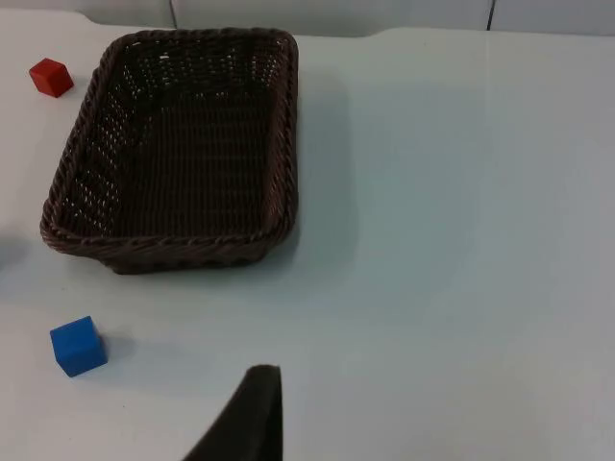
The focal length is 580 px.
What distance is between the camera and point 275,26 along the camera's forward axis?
0.752 m

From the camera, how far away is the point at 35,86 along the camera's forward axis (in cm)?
67.1

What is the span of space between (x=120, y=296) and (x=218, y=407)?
5.23 inches

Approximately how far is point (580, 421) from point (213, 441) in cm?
37.7

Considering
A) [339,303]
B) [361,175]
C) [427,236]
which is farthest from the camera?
[361,175]

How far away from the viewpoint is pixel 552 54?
0.676m

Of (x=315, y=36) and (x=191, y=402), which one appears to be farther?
(x=315, y=36)

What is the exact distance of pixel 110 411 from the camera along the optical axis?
413 millimetres

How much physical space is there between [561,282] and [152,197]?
0.358 metres

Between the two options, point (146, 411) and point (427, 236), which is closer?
point (146, 411)

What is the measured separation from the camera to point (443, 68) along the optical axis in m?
0.666

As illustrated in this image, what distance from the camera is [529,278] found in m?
0.472

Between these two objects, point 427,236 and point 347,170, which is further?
point 347,170

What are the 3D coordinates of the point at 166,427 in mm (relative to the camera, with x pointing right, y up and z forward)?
(-96, -124, 403)

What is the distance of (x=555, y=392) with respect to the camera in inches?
16.07

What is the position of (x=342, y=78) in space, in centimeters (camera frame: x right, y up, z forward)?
(4.0, 19.1, 66.1)

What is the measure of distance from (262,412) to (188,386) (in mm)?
346

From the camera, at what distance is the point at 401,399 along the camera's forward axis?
40.9 centimetres

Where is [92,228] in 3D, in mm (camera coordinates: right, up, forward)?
(-174, 16, 479)

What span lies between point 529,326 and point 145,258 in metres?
0.294

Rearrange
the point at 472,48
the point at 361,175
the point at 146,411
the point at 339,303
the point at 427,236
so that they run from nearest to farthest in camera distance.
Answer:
the point at 146,411, the point at 339,303, the point at 427,236, the point at 361,175, the point at 472,48

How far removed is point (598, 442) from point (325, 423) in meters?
0.178

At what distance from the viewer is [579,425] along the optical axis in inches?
15.45
